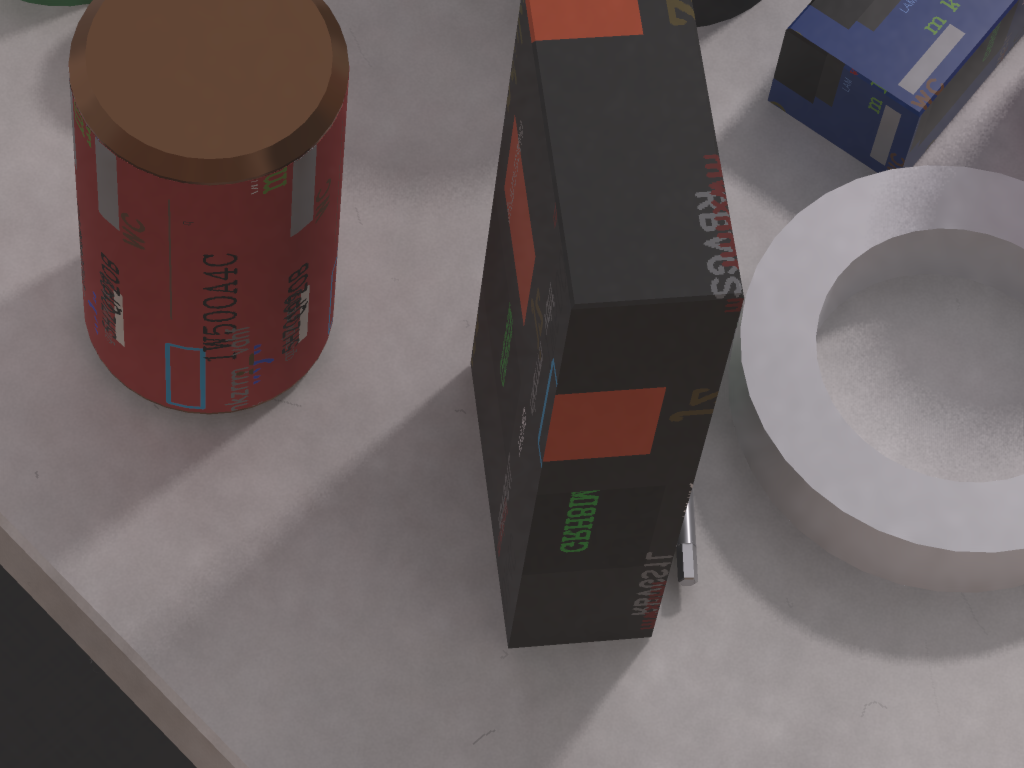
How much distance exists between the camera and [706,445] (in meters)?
0.906

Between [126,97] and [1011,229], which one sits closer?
[126,97]

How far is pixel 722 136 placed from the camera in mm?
953

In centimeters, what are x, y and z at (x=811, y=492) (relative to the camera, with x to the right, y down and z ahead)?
(7.7, 2.8, 87.7)

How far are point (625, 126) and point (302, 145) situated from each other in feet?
0.306

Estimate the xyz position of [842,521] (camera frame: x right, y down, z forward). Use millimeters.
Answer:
(84, 35, 877)

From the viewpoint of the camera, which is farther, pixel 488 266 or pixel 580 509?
pixel 488 266

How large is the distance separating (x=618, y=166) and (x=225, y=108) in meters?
0.111

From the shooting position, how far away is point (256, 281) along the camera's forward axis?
83.9 cm

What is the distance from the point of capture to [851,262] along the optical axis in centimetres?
90.8

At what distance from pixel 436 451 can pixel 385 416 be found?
0.017 m

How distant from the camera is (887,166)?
3.099ft

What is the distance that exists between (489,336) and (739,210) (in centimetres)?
10.8

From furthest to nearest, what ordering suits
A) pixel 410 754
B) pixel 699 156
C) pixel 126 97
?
pixel 410 754 > pixel 126 97 > pixel 699 156

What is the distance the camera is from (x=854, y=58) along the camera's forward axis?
0.925m

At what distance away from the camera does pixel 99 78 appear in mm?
801

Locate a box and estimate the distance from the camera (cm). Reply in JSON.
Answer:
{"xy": [600, 314], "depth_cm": 72.4}

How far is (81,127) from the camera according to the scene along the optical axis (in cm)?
80.7
